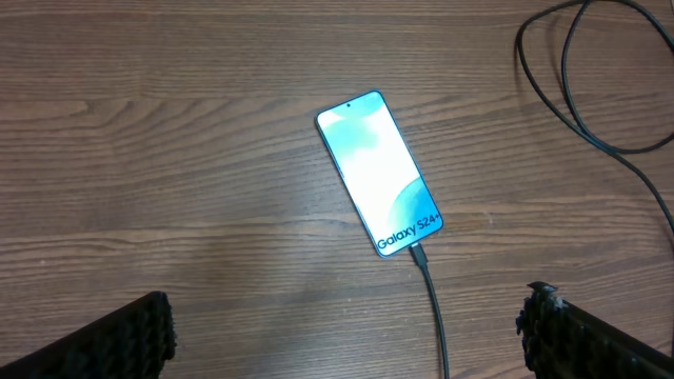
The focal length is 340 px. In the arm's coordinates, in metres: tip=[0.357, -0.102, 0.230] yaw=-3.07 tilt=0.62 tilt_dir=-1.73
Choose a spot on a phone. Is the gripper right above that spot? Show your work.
Phone: pixel (377, 168)
Going straight down, the gripper lands at: (296, 262)
Gap right in the picture ≈ 0.077 m
Gap up in the picture ≈ 0.092 m
Picture right, in the arm's axes = (cos(yaw), sin(yaw)) = (cos(-3.07), sin(-3.07)) = (-0.997, -0.072)
Picture up, in the arm's axes = (-sin(yaw), cos(yaw)) = (0.072, -0.997)
Move = gap right × picture right + gap up × picture up = 0.077 × (-0.997, -0.072) + 0.092 × (0.072, -0.997) = (-0.070, -0.097) m
Target = tip + move = (0.357, -0.102) + (-0.070, -0.097) = (0.287, -0.199) m
Length of the move = √((-0.070)² + (-0.097)²) = 0.120 m
Lined up (within 0.02 m)? 0.120 ≥ 0.02, so no
